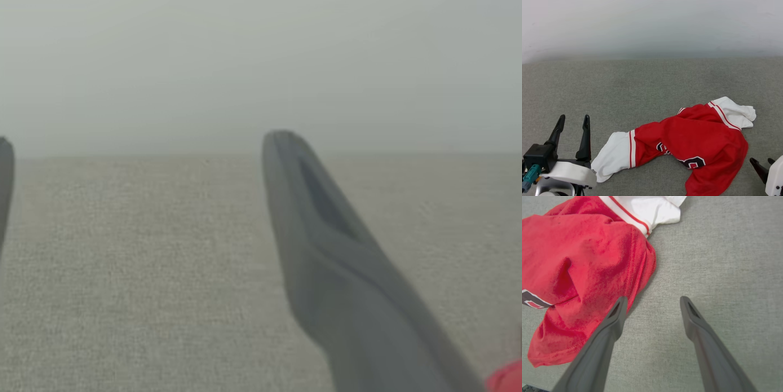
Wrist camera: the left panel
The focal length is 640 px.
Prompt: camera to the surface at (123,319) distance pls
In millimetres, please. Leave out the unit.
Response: 339

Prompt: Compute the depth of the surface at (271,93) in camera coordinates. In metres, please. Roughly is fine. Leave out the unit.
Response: 0.68

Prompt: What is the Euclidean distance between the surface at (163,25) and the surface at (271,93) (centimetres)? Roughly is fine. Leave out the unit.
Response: 14

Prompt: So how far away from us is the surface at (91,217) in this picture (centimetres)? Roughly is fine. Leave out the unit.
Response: 41

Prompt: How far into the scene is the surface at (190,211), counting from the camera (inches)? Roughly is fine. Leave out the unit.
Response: 17

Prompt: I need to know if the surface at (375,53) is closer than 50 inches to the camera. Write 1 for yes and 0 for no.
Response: 1

